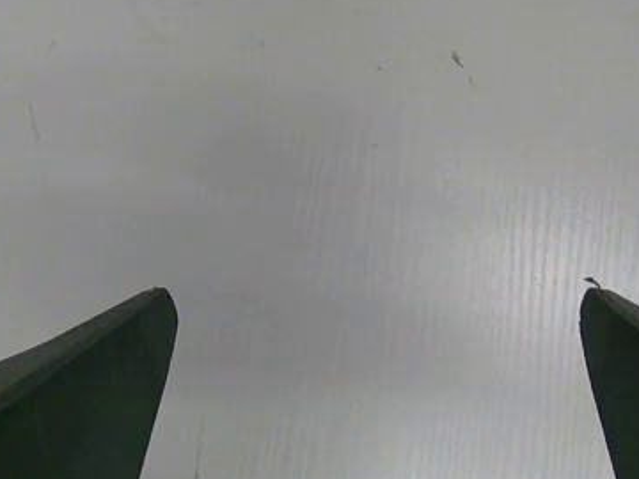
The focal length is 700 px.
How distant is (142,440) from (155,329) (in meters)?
0.021

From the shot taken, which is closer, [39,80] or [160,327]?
[160,327]

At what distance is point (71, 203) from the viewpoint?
31.0cm

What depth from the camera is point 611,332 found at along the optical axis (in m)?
0.128

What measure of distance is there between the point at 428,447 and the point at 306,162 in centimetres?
13.3

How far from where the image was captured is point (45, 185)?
31.1 centimetres

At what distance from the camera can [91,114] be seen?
1.012 feet

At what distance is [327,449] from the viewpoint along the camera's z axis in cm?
30.0

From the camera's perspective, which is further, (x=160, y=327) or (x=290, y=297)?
(x=290, y=297)

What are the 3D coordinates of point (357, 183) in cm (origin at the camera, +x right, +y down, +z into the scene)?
(1.4, -2.3, 29.7)

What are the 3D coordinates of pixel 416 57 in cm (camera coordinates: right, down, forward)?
(3.9, -7.7, 29.4)

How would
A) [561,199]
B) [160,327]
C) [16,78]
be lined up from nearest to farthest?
1. [160,327]
2. [561,199]
3. [16,78]

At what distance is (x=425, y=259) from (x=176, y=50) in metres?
0.140

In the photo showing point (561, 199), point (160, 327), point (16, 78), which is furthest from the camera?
point (16, 78)

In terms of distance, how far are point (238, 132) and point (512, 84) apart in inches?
4.66

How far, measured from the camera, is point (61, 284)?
12.24 inches

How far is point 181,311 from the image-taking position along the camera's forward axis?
306 mm

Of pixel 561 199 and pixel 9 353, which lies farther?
pixel 9 353

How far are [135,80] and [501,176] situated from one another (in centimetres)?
16.2

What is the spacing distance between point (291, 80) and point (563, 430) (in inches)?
7.42

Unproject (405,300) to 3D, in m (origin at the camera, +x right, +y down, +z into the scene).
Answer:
(0.034, 0.026, 0.296)

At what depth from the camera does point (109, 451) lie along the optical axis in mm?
120

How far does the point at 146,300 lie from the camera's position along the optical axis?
13.9 cm
